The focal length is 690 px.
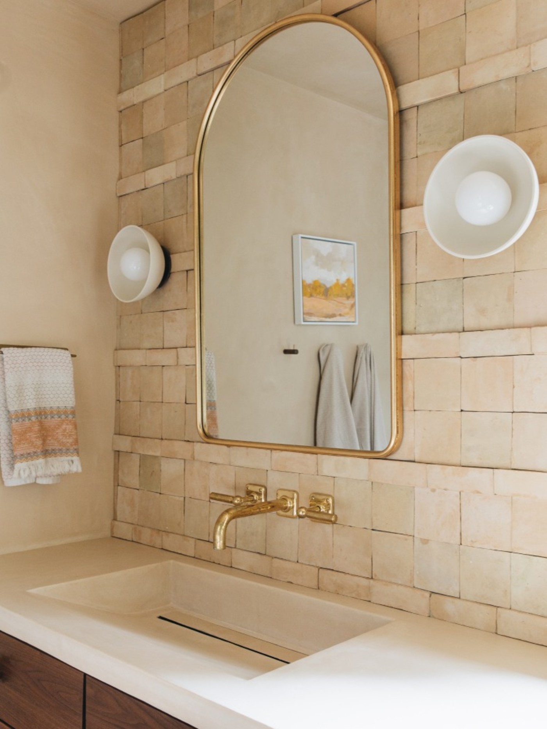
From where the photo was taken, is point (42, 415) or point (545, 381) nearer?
point (545, 381)

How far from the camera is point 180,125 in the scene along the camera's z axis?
2041 mm

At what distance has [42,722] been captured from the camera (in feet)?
4.62

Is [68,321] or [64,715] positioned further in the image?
[68,321]

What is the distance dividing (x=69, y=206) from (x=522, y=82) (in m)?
1.36

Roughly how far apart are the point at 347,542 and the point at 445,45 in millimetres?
1111

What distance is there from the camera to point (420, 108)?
1.50 metres

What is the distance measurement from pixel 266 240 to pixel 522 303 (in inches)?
26.8

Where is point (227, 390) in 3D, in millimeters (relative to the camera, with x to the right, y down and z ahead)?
(-122, 69, 1861)

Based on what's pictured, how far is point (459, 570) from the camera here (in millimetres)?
1411

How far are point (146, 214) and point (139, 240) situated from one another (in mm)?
131

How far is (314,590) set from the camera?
1.64 m

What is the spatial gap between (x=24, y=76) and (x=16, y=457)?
3.61 ft

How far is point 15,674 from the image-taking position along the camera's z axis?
1459 mm

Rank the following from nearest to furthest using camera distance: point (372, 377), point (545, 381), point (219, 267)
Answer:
point (545, 381) → point (372, 377) → point (219, 267)

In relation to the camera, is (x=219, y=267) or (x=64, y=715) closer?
(x=64, y=715)

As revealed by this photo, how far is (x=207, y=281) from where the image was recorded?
1918 millimetres

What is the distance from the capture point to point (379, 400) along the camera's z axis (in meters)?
1.53

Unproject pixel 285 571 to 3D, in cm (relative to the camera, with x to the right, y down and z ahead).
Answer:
(3, 51, 172)

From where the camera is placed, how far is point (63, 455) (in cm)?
199

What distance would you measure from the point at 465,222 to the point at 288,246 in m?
0.47

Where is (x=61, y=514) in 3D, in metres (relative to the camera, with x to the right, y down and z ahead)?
(-0.64, 0.45, 2.09)

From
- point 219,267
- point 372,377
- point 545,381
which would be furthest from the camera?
point 219,267
